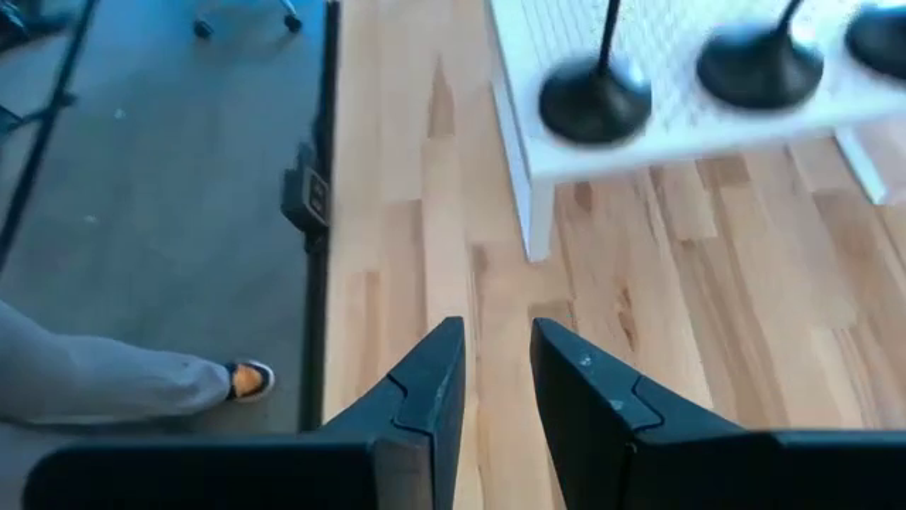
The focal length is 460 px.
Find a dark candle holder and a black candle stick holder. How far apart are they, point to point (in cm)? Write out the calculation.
Dark candle holder: at (759, 63), depth: about 26.4 cm
Black candle stick holder: at (596, 91), depth: about 26.9 cm
Difference across the image: about 9.5 cm
Depth difference = 26.9 - 26.4 = 0.5 cm
Total distance = sqrt(difference across the image^2 + depth difference^2) = sqrt(9.5^2 + 0.5^2) = 9.5 cm
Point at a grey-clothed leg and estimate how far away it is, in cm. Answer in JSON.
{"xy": [87, 390], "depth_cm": 93.6}
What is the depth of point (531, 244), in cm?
38.6
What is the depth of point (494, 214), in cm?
44.4
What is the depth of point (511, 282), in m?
0.415
